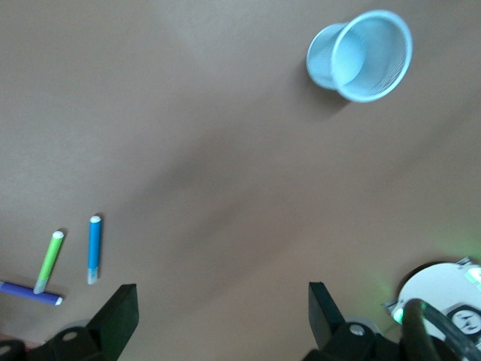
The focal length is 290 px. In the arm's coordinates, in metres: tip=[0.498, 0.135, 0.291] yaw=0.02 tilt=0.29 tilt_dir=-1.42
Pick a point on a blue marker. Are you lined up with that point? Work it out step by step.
Blue marker: at (95, 222)
Going straight down, the gripper lands at: (224, 144)
Offset right in the image ≈ -0.205 m
Offset up in the image ≈ -0.115 m
Image right, in the arm's axes = (cos(yaw), sin(yaw)) = (cos(0.02), sin(0.02)) = (1.000, 0.020)
Image up, in the arm's axes = (-sin(yaw), cos(yaw)) = (-0.020, 1.000)
Move = offset right × image right + offset up × image up = -0.205 × (1.000, 0.020) + (-0.115) × (-0.020, 1.000) = (-0.203, -0.119) m
New position = tip + move = (0.498, 0.135) + (-0.203, -0.119) = (0.295, 0.016) m
Distance to move = √((-0.203)² + (-0.119)²) = 0.235 m
Lined up (within 0.02 m)? 0.235 ≥ 0.02, so no
